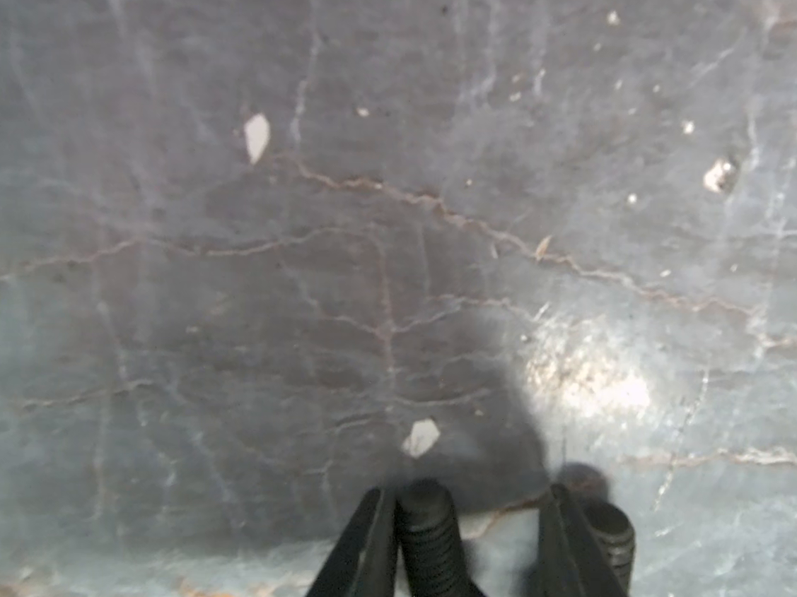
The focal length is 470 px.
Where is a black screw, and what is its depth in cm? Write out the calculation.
Position in the image: (428, 519)
Edge pixels: (404, 568), (464, 556)
Apparent size = √((464 - 404)² + (568 - 556)²) = 61 px
True size ≈ 1.2 cm
Distance = focal length × true size / apparent size = 470 × 1.2 / 61 = 9.2 cm
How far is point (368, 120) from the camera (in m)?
0.08
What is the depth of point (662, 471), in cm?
10.3
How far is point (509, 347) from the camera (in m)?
0.09
